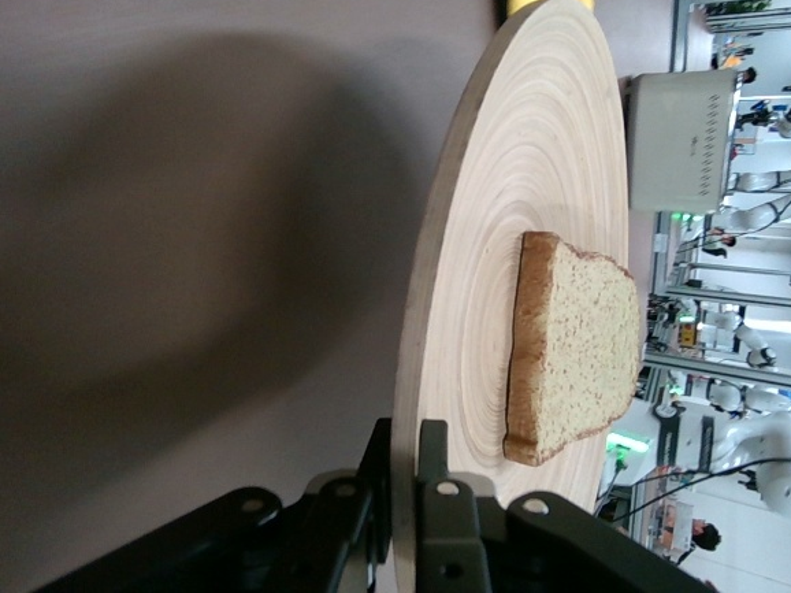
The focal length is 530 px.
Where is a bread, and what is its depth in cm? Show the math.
Position in the image: (575, 347)
Edges: (565, 447), (585, 252)
Size in the image = √((585 - 565)² + (447 - 252)²) = 196 px
Actual size ≈ 10.0 cm
Distance from the camera = focal length × actual size / size in the image = 530 × 10.0 / 196 = 27.0 cm
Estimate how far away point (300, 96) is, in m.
0.23
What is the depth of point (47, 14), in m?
0.14
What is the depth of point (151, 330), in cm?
17.9
